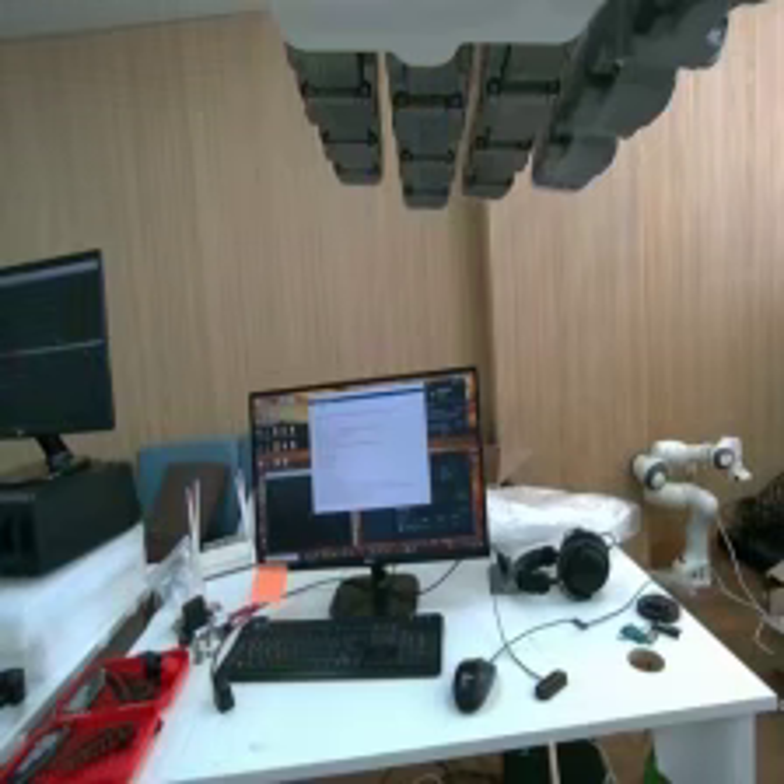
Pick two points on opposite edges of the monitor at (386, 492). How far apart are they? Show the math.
Physical span ≈ 52.8 cm
Edge pixels: (258, 502), (484, 486)
Span in the image = sqrt((484 - 258)^2 + (502 - 486)^2) = 227 px
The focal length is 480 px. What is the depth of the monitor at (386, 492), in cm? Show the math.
Depth = focal length * physical span / span in the image = 480 * 52.8 / 227 = 111.6 cm
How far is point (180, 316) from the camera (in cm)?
281.9
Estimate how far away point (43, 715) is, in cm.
93.5
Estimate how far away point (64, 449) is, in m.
1.29
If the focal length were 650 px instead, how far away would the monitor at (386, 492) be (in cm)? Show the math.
Depth = focal length * physical span / span in the image = 650 * 52.8 / 227 = 151.2 cm
